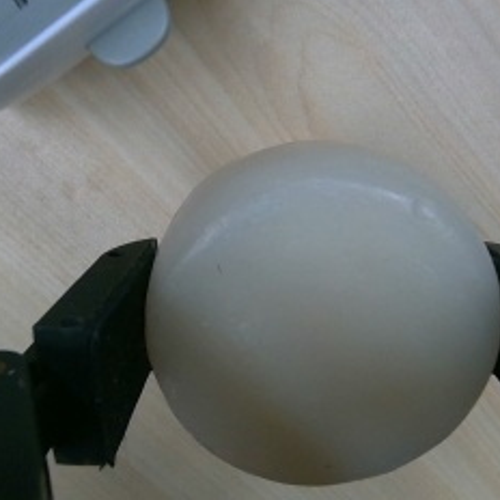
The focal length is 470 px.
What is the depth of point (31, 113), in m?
0.145
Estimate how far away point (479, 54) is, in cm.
14.9
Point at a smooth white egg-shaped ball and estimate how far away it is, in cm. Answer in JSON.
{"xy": [326, 307], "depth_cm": 7.6}
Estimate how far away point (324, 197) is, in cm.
7.3
